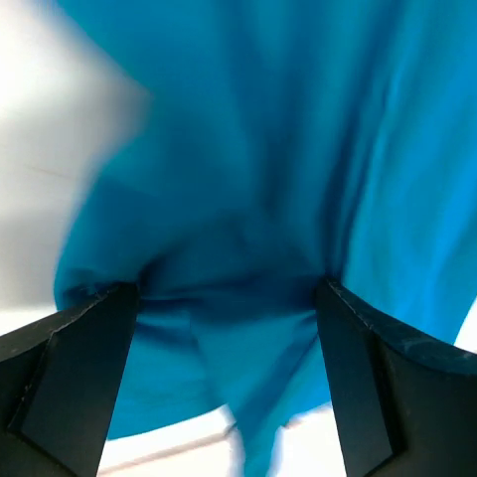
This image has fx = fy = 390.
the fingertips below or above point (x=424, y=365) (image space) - Above
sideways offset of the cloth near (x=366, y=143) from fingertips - Right: 4.6 centimetres
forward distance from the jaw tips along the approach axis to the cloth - 2.1 centimetres
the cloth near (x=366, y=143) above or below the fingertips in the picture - Above
